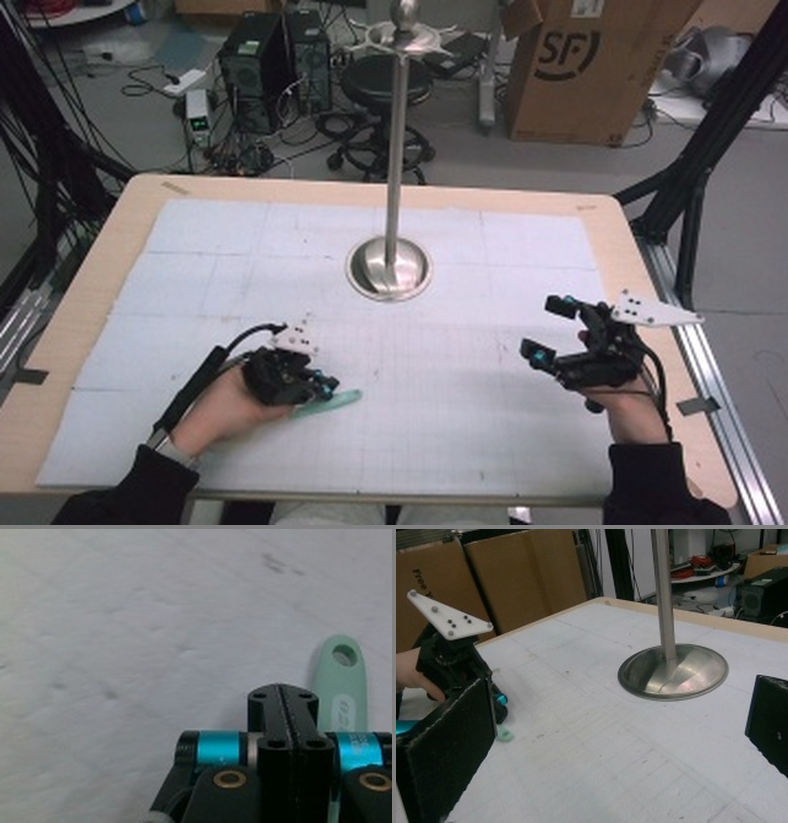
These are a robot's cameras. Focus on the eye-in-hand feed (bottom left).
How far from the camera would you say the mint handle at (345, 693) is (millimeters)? The mint handle at (345, 693) sits about 101 millimeters away.
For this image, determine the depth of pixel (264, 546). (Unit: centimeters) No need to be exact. 15 centimeters.
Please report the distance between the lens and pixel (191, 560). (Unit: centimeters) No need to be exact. 14 centimeters from the camera.
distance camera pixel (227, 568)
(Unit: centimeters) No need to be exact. Its depth is about 14 centimeters.
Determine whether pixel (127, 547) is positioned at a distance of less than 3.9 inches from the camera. no
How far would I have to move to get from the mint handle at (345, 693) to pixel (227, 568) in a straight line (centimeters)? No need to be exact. ~6 centimeters
